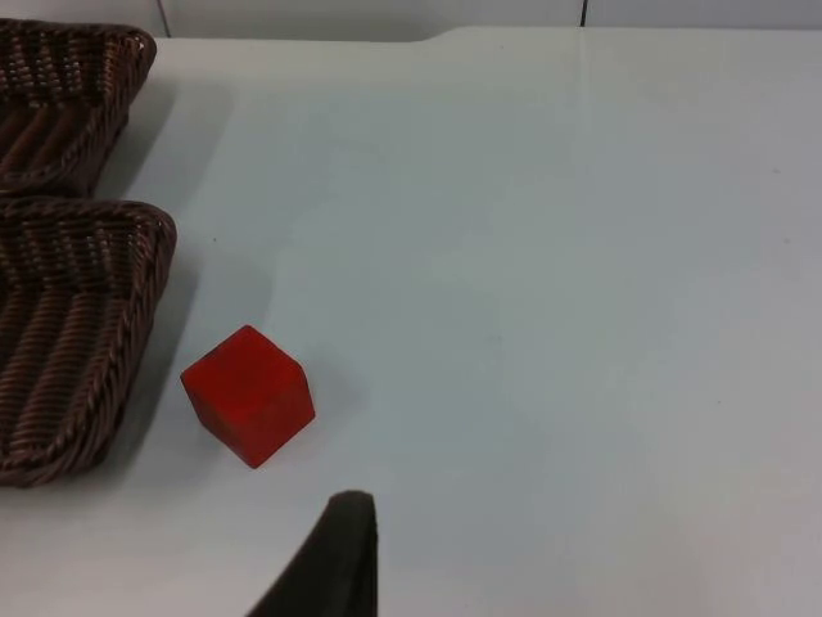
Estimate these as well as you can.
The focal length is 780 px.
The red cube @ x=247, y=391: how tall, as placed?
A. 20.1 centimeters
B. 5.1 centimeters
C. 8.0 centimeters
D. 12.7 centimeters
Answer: B
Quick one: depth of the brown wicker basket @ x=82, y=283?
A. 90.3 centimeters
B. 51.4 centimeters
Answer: B
